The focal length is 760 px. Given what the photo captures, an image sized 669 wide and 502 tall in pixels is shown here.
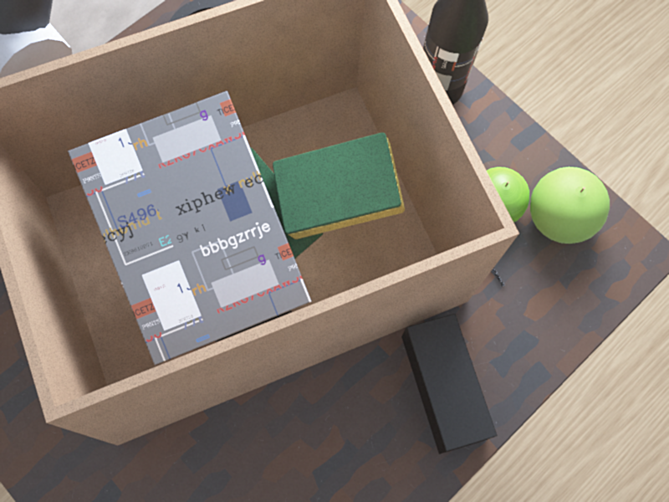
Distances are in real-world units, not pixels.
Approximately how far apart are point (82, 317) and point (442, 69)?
0.471 meters

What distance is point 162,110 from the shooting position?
796 millimetres

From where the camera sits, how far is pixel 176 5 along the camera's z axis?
951 millimetres

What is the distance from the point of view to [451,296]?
771 millimetres

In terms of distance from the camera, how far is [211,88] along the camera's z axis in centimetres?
79.4

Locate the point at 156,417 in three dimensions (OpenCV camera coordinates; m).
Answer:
(-0.169, 0.158, 0.725)

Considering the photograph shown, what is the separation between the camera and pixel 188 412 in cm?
77.3

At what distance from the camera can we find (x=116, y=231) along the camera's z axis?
2.187 feet

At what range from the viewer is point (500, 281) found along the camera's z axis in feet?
2.764

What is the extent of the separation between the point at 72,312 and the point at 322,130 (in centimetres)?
34.7

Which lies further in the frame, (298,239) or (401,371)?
(401,371)

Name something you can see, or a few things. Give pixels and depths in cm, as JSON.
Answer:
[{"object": "box", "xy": [190, 227], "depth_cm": 67.2}, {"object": "sponge", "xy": [338, 186], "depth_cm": 71.6}]

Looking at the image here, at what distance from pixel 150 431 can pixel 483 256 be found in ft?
1.267

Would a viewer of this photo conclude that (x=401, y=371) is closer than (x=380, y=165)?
No

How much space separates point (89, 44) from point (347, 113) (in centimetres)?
52.1

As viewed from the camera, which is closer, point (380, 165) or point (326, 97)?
point (380, 165)

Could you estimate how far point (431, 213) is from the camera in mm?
814

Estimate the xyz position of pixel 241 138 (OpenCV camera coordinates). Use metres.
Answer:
(-0.083, -0.100, 0.677)
